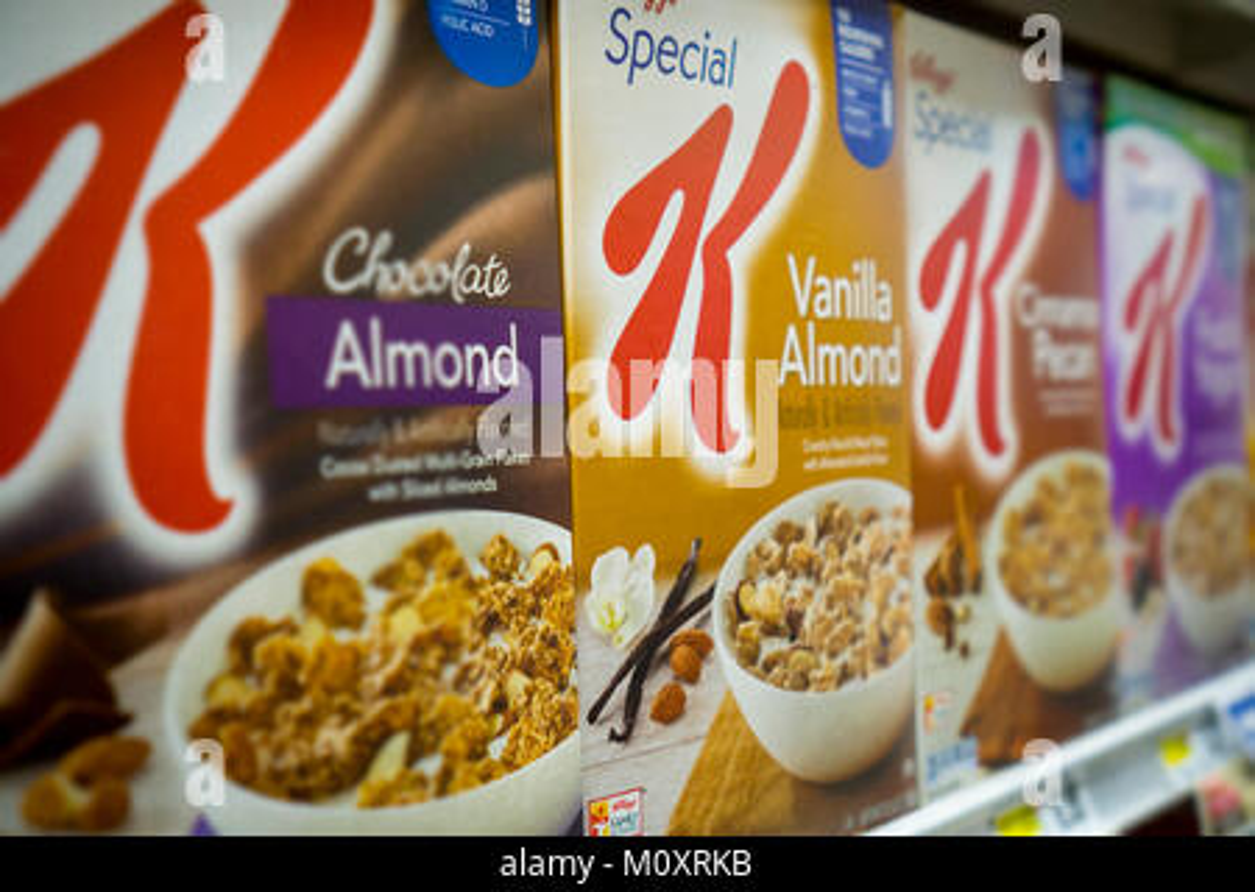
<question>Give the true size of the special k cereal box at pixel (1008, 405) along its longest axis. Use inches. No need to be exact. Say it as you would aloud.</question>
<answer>Eleven inches.</answer>
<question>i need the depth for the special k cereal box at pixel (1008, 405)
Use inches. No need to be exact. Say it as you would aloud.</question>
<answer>Twenty-four inches.</answer>
